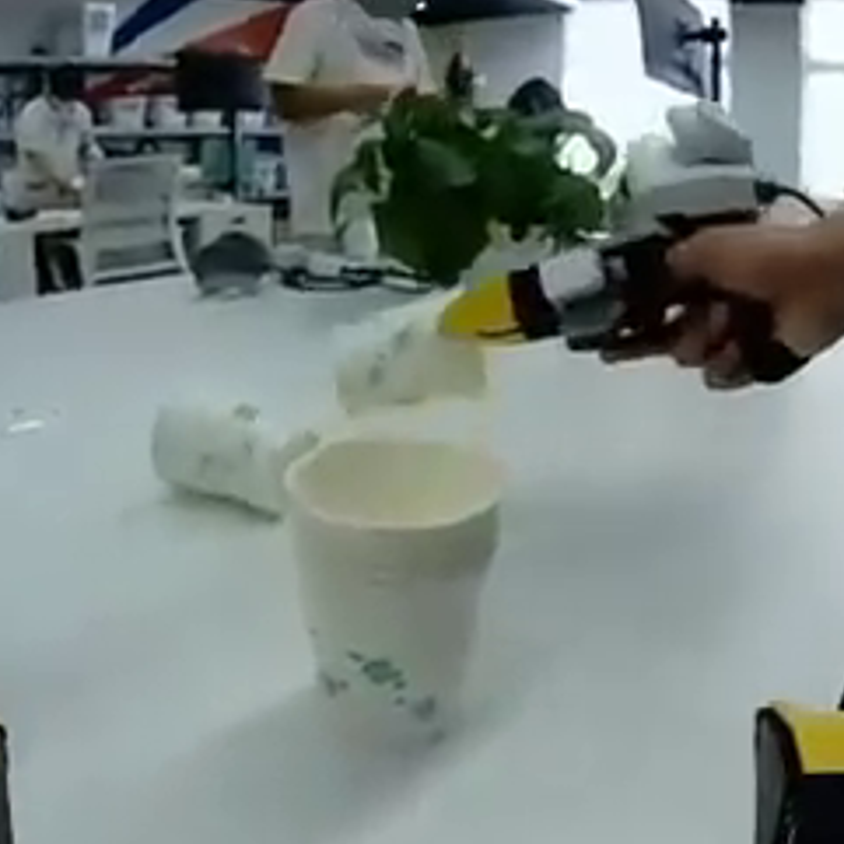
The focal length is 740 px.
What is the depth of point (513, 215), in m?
0.880
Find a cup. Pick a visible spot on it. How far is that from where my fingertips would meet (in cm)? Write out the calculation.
Where the fingertips would meet: pixel (361, 662), depth: about 12.4 cm
Cup: pixel (411, 488), depth: about 27.3 cm
Ahead = object depth - fingertip depth = 27.3 - 12.4 = 14.9 cm
Right of the fingertips: about 1.6 cm
Down from the fingertips: about -0.9 cm
Total distance = sqrt(ahead^2 + right^2 + down^2) = sqrt(14.9^2 + 1.6^2 + (-0.9)^2) = 15.0 cm
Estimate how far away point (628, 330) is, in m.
0.381
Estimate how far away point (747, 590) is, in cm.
35.1
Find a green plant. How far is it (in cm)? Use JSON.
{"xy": [457, 180], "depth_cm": 82.8}
